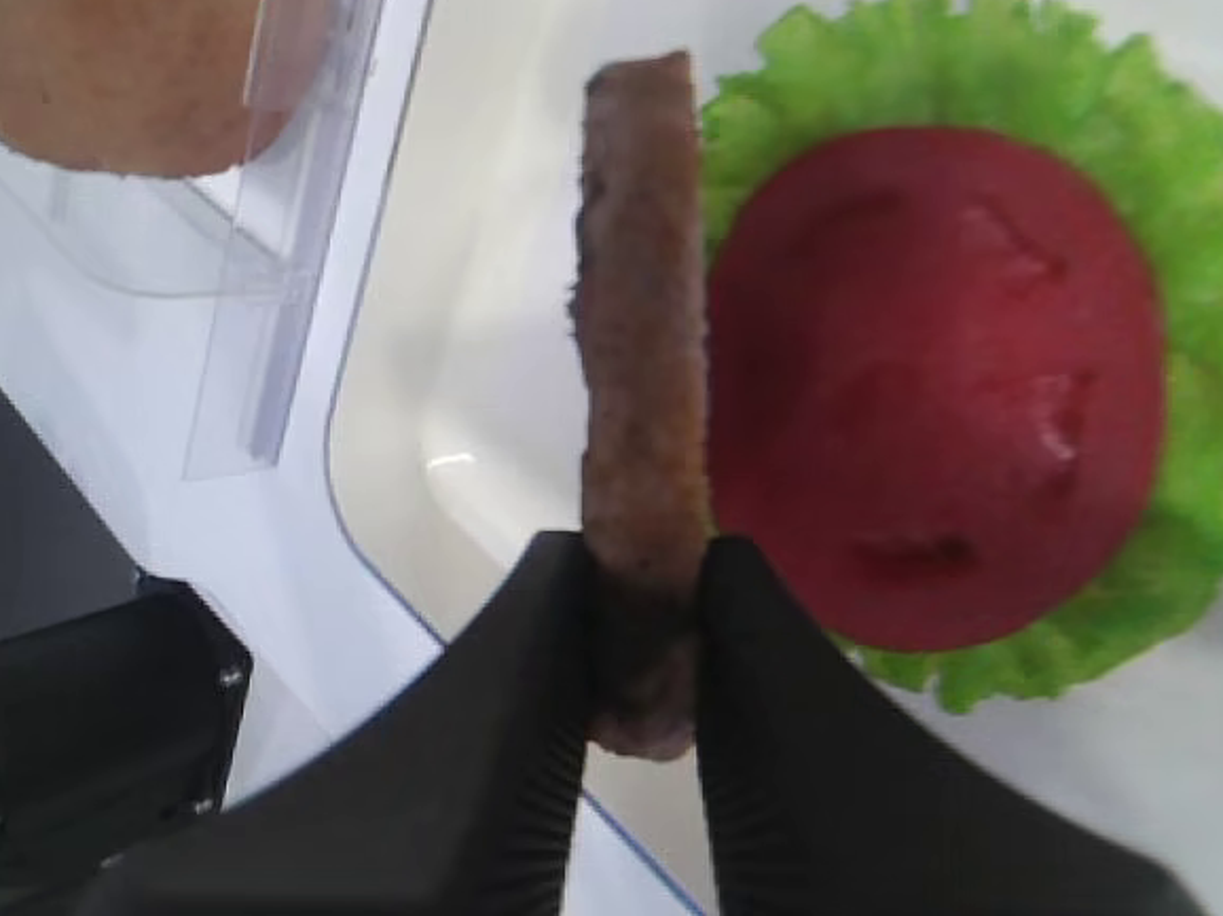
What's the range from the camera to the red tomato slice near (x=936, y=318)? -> 15.5cm
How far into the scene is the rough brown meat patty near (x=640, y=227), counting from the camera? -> 10.9cm
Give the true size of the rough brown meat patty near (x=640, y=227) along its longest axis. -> 7.8cm
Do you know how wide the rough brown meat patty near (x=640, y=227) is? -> 1.2cm
